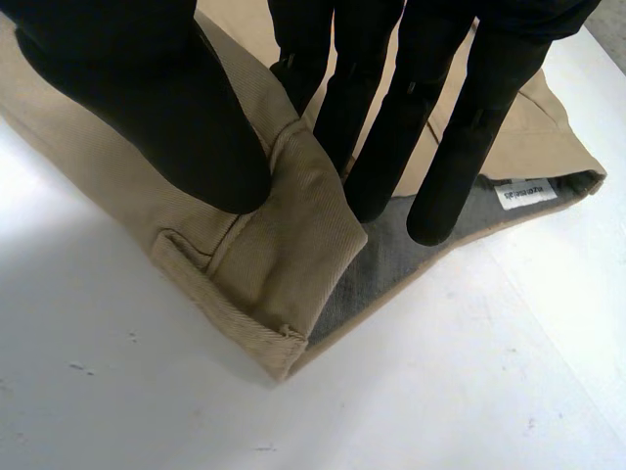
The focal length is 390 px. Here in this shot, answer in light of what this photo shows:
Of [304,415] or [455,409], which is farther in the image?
[455,409]

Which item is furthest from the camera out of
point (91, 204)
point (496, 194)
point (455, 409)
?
point (496, 194)

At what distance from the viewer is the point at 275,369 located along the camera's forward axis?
13.2 cm

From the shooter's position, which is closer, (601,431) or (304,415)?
(304,415)

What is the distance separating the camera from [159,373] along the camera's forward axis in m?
0.12

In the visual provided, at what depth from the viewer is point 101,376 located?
0.378ft

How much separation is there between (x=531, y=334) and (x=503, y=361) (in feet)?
0.11

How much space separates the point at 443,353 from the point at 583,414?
98 mm

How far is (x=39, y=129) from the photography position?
12.4 centimetres

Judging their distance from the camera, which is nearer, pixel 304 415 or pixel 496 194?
pixel 304 415

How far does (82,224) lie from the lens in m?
0.13

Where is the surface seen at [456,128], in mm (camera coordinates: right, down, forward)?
(45, -32, 119)

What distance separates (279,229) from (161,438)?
0.238 feet

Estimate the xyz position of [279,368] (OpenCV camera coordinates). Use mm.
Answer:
(-10, 47, 131)

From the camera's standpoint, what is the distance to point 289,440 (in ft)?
0.43

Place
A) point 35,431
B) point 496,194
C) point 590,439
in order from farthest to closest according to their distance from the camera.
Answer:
point 496,194 → point 590,439 → point 35,431

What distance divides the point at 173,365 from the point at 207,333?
15mm

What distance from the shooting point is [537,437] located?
0.18m

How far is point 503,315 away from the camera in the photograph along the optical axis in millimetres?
205

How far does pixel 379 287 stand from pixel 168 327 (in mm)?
91

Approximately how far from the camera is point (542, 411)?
19.0 centimetres

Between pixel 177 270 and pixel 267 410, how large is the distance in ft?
0.19

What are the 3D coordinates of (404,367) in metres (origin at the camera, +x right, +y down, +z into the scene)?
(0.040, 0.058, 0.163)
